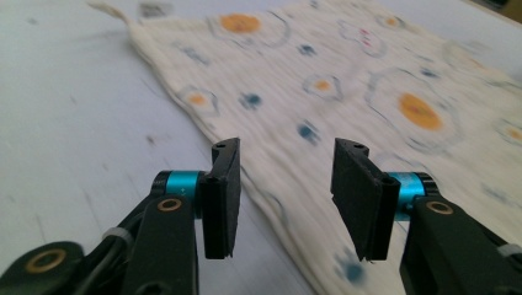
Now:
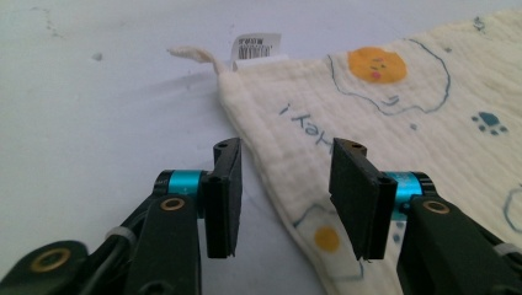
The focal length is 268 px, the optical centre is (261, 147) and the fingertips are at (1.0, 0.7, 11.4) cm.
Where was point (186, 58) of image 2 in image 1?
[102, 11]
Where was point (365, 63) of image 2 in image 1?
[233, 22]
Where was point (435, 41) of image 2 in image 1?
[283, 12]
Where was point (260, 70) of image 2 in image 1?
[159, 24]
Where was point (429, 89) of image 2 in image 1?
[276, 37]
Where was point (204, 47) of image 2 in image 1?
[115, 6]
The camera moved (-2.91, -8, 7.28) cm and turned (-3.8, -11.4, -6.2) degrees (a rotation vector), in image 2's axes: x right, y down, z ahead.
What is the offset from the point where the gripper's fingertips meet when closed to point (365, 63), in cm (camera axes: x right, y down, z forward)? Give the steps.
In image 1: (233, 22)
Lens distortion: small
Corrected for the turn = (233, 22) rotated by (3.8, 11.4, 6.2) degrees = (302, 0)
Shift in x = 302 - 365 = -63 px
Pixels from centre = 302 - 261 = 41 px
Depth = (focal length * move right - pixels from centre * move ahead) / shift = (268 * (-2.91) - 41 * 7.28) / (-63) = (-779.88 - 298.48) / (-63) = -1078.36 / (-63) = 17.1 cm
Right of the camera = (x - centre x) * depth / focal length = (365 - 261) * 17.1 / 268 = 6.6 cm
Down from the camera = (y - centre y) * depth / focal length = (63 - 147) * 17.1 / 268 = -5.4 cm
From the fingertips = (right, down, depth) - fingertips = (6.6, -5.4, 17.1) - (1.0, 0.7, 11.4) = (5.6, -6.1, 5.7) cm
Between the fingers? no
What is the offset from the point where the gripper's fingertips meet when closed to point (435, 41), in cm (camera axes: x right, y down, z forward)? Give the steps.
In image 1: (283, 12)
Lens distortion: small
Corrected for the turn = (283, 12) rotated by (3.8, 11.4, 6.2) degrees = (357, -11)
Shift in x = 357 - 435 = -78 px
Pixels from centre = 357 - 261 = 96 px
Depth = (focal length * move right - pixels from centre * move ahead) / shift = (268 * (-2.91) - 96 * 7.28) / (-78) = (-779.88 - 698.88) / (-78) = -1478.76 / (-78) = 19.0 cm
Right of the camera ≈ 12.5 cm
Down from the camera ≈ -7.6 cm
From the fingertips = (right, down, depth) - fingertips = (12.5, -7.6, 19.0) - (1.0, 0.7, 11.4) = (11.5, -8.3, 7.6) cm
Between the fingers? no
